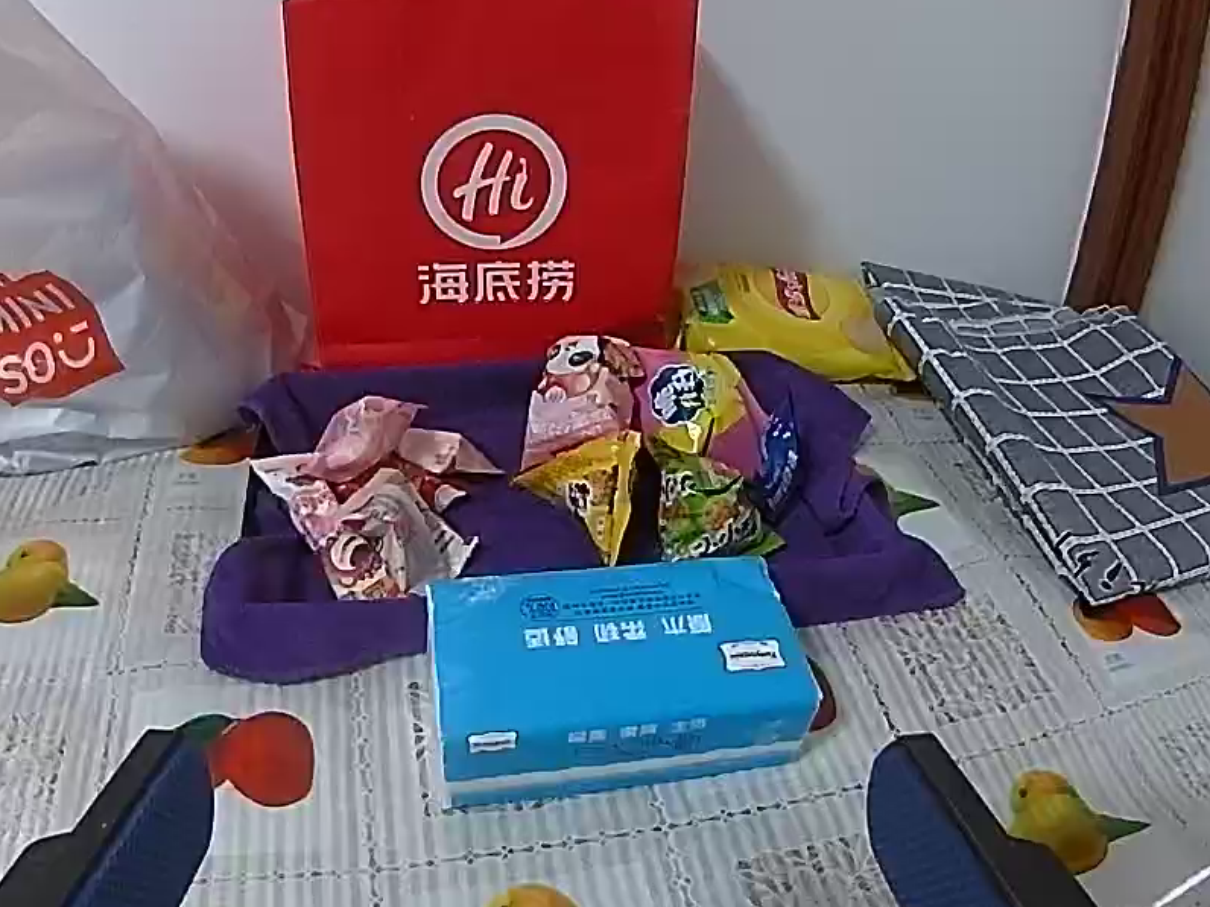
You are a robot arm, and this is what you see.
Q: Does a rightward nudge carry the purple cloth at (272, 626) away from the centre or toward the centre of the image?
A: toward the centre
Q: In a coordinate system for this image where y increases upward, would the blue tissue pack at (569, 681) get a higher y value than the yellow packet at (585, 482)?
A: no
